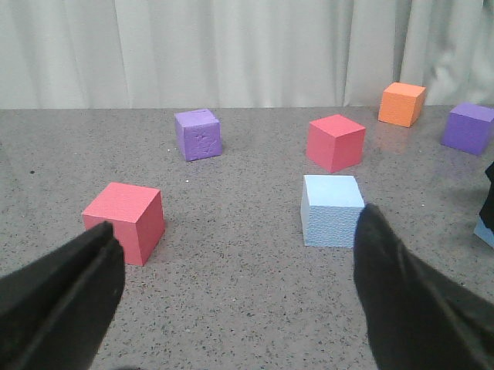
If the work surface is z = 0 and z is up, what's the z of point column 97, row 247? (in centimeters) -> 23.9 cm
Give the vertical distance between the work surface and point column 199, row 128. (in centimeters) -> 5.5 cm
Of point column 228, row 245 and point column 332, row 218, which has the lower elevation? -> Point column 228, row 245
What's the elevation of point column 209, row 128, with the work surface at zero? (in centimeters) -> 5.2 cm
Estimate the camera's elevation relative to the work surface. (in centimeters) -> 30.2 cm
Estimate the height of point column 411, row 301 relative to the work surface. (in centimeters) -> 23.6 cm
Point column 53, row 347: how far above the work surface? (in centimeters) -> 23.5 cm
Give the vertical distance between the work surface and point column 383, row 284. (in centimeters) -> 23.0 cm
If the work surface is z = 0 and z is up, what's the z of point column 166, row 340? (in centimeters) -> 0.0 cm
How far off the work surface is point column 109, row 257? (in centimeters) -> 23.5 cm
